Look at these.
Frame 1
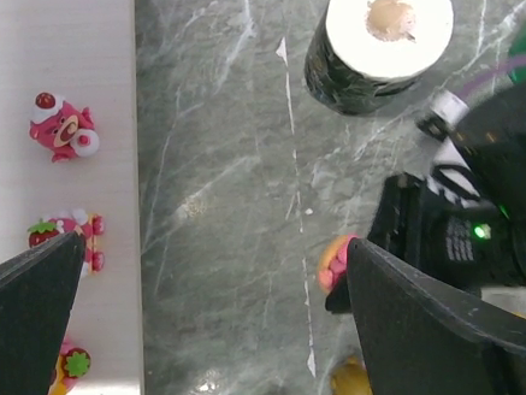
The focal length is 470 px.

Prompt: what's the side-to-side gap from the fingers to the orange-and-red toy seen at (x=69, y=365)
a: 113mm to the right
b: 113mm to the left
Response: b

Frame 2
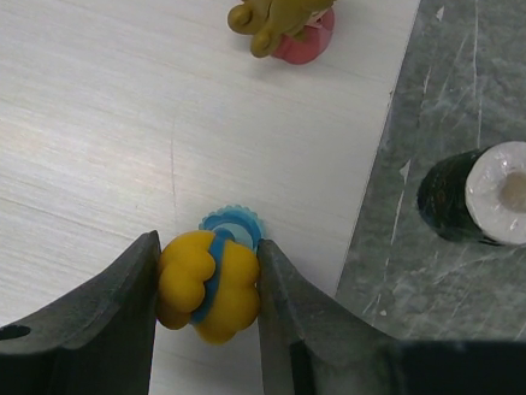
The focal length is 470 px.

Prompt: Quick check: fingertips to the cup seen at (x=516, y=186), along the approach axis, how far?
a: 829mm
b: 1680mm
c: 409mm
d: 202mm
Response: d

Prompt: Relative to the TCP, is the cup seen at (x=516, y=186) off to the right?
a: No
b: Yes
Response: b

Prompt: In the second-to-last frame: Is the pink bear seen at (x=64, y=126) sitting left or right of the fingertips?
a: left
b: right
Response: a

